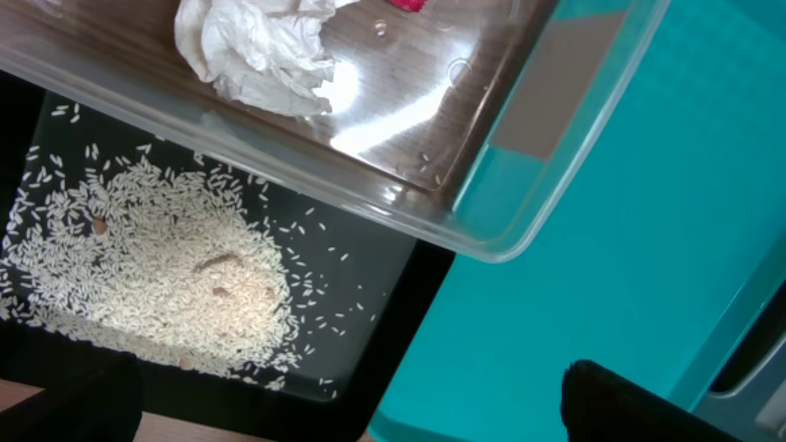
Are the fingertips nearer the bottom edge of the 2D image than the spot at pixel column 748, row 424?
no
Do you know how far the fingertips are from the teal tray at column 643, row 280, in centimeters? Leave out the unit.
35.8
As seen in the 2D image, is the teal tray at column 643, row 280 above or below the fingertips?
above
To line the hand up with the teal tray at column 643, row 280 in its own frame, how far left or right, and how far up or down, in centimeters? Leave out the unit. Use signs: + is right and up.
[23.9, -13.0]
